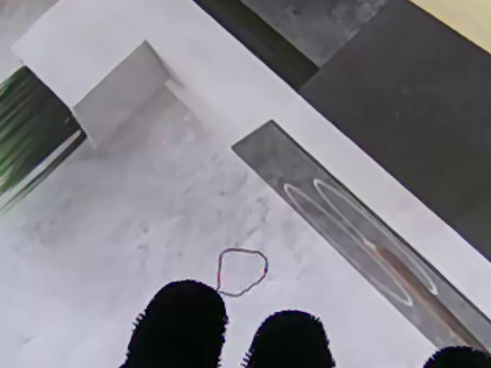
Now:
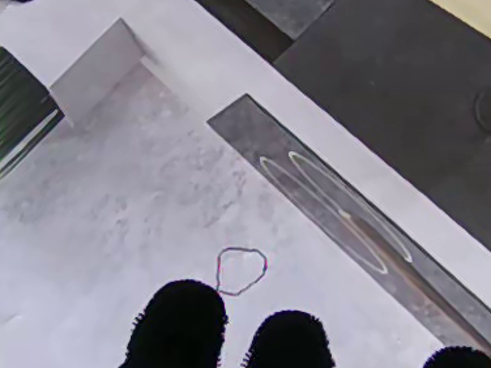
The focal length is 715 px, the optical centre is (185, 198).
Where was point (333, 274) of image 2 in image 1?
[355, 302]
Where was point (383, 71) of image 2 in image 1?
[408, 101]
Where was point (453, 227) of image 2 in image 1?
[478, 260]
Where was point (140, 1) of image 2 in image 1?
[165, 25]
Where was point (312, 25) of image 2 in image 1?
[338, 53]
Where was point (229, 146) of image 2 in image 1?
[253, 172]
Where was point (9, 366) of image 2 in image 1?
out of view
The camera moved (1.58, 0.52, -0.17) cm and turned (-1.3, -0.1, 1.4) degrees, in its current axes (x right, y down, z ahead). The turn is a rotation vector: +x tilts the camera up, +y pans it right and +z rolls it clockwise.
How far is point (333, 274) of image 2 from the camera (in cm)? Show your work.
Match in image 1: (355, 302)
Lens distortion: small
With the camera's turn undone = (355, 302) rotated by (1.3, 0.1, -1.4) degrees = (358, 281)
Disparity in x = 358 - 333 = 25 px
Pixels from centre = 358 - 185 = 173 px
Depth = (focal length × move right - pixels from centre × move ahead) / disparity = (715 × 1.58 - 173 × (-0.17)) / 25 = (1129.7 - (-29.41)) / 25 = 1159.11 / 25 = 46.4 cm
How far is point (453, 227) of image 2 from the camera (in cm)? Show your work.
Match in image 1: (478, 260)
Lens distortion: small
With the camera's turn undone = (478, 260) rotated by (1.3, 0.1, -1.4) degrees = (480, 237)
Disparity in x = 480 - 453 = 27 px
Pixels from centre = 480 - 185 = 295 px
Depth = (focal length × move right - pixels from centre × move ahead) / disparity = (715 × 1.58 - 295 × (-0.17)) / 27 = (1129.7 - (-50.15)) / 27 = 1179.85 / 27 = 43.7 cm
